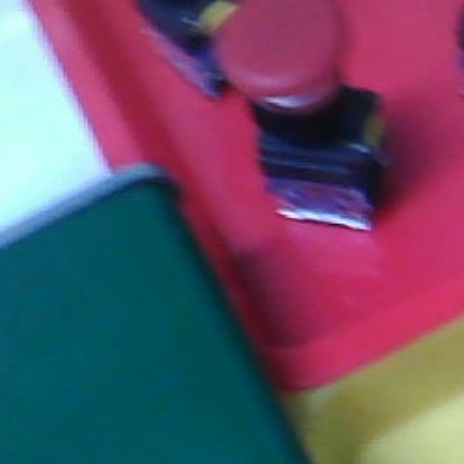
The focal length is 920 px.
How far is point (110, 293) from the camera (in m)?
0.246
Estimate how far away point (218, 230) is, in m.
0.329
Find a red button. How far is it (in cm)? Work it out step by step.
Location: (278, 43)
Edge pixels: (219, 35), (341, 52)
Size in the image = sqrt((341 - 219)^2 + (52 - 35)^2) = 123 px
True size ≈ 3.6 cm
Distance from the camera = focal length * true size / size in the image = 920 * 3.6 / 123 = 26.9 cm
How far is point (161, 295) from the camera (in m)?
0.244
